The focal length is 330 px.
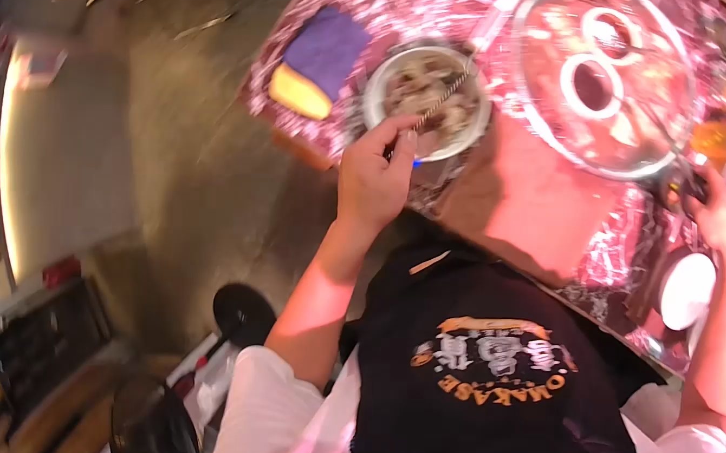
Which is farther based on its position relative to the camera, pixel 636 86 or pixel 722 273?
pixel 636 86

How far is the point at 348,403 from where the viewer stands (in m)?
0.26

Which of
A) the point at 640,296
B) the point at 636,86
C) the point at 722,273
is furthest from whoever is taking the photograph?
the point at 640,296

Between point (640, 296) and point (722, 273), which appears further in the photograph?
point (640, 296)

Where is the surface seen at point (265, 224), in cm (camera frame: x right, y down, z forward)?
(-46.7, -1.4, 154.4)

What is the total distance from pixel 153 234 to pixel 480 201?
1756 mm

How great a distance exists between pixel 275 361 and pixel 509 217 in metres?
0.44

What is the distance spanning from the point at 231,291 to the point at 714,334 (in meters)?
1.89

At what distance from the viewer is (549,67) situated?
47.8cm

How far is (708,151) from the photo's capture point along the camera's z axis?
419 mm

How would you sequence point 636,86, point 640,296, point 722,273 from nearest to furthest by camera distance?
point 722,273 → point 636,86 → point 640,296

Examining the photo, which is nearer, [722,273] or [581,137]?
[722,273]

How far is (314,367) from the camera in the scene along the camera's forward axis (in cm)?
37.0

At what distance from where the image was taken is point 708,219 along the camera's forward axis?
0.24 metres

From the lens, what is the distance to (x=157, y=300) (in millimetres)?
1813

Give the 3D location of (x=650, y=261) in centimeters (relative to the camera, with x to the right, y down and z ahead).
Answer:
(59.2, 6.4, 50.2)

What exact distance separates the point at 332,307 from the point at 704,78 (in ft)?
2.90

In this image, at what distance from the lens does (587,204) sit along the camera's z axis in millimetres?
511

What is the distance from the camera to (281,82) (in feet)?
1.88

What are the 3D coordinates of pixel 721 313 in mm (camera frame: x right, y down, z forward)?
(420, 99, 210)

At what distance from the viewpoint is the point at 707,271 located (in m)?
0.41

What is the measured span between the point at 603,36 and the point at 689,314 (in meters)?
0.63

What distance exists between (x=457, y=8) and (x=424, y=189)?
34.3cm
